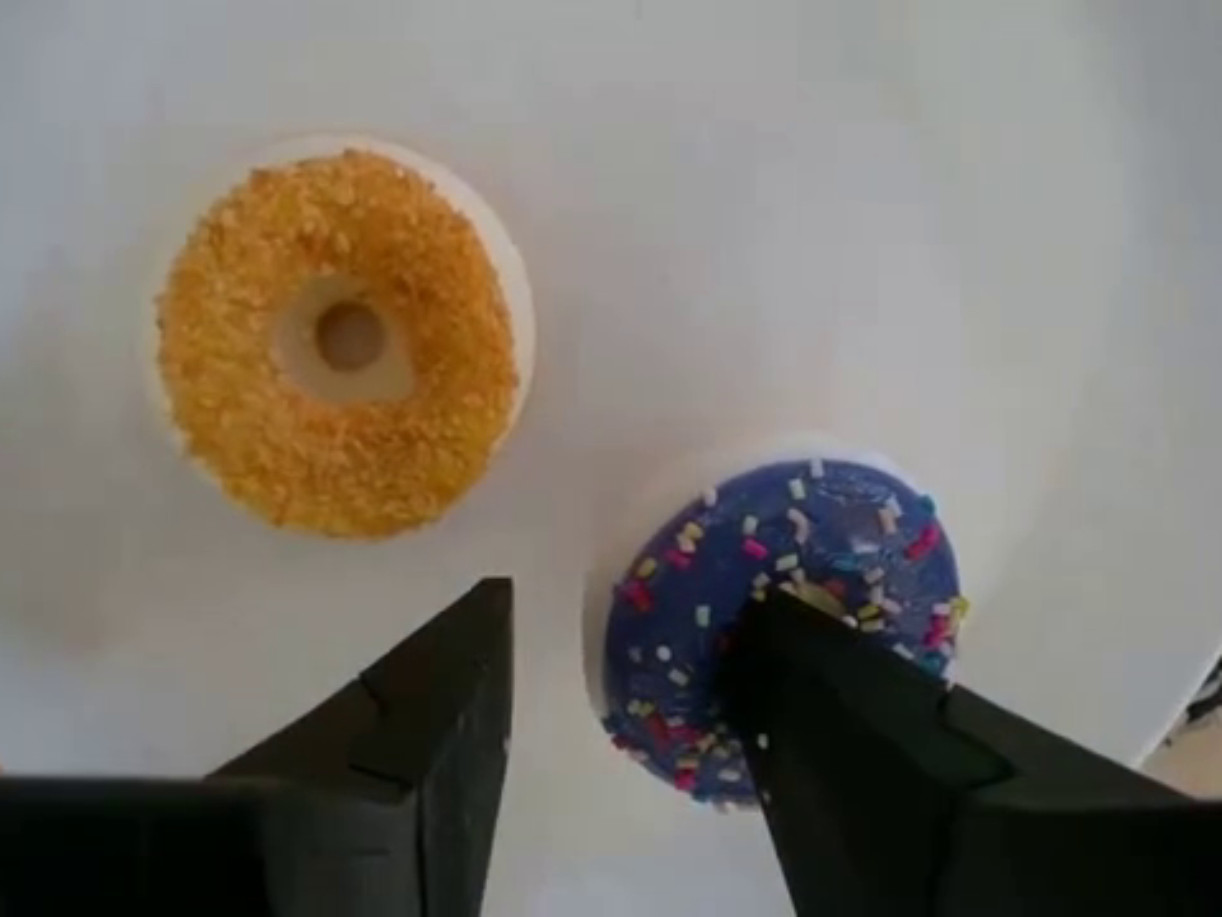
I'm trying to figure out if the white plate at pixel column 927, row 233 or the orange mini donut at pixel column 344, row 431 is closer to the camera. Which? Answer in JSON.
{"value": "orange mini donut"}
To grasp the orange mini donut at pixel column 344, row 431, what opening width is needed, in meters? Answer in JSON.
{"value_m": 0.039}
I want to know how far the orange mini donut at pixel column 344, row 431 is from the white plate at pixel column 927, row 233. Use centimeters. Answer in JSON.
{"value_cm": 9.9}
